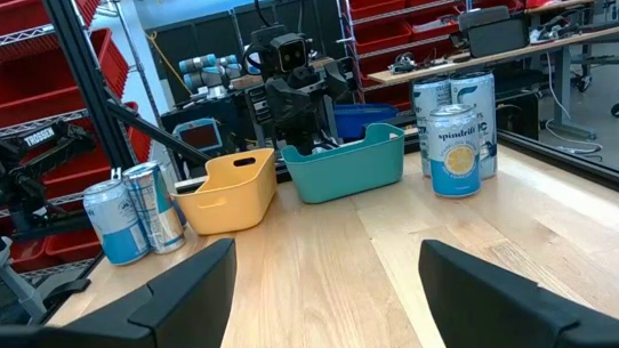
From where this photo was taken, how far away is the spot at pixel x=122, y=221?
[1] 0.7 feet [2] 1.7 feet [3] 1.1 feet [4] 0.5 feet
-> 2
How far do you reckon the spot at pixel x=231, y=345 is from the spot at pixel x=516, y=66?
[1] 3.4 feet [2] 6.5 feet [3] 1.8 feet [4] 12.5 feet
-> 4
Which one is less deep in the scene, the spot at pixel x=231, y=345 or the spot at pixel x=368, y=56?
[1] the spot at pixel x=231, y=345 [2] the spot at pixel x=368, y=56
-> 1
Which is closer: the spot at pixel x=516, y=66, the spot at pixel x=38, y=122?
[1] the spot at pixel x=38, y=122 [2] the spot at pixel x=516, y=66
-> 1
Between the spot at pixel x=122, y=221 and the spot at pixel x=368, y=56, how far is it?
[1] 7.4 feet [2] 16.6 feet [3] 11.1 feet [4] 24.9 feet
-> 3
Need depth of the spot at pixel x=436, y=194 from the camera.
[1] 8.7 feet [2] 4.0 feet [3] 1.8 feet
-> 3
